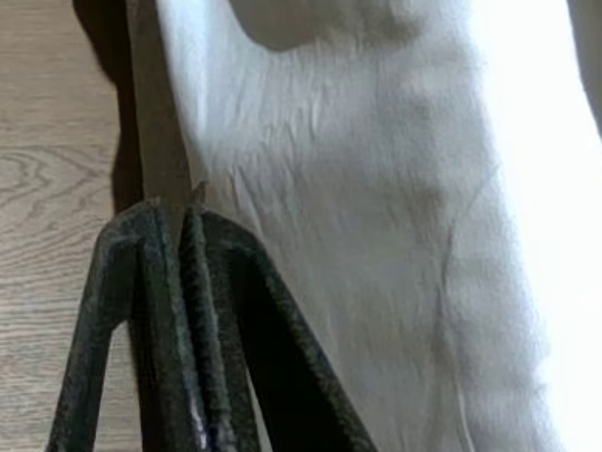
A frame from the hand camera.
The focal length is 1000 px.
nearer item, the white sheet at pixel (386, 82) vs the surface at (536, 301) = the surface at (536, 301)
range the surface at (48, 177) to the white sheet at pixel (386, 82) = 20 inches
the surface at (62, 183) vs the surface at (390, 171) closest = the surface at (390, 171)
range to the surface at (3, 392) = 29 inches
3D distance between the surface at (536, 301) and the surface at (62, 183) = 23 inches
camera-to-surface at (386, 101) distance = 14 inches
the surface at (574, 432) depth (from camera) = 11 inches
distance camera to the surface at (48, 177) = 32 inches
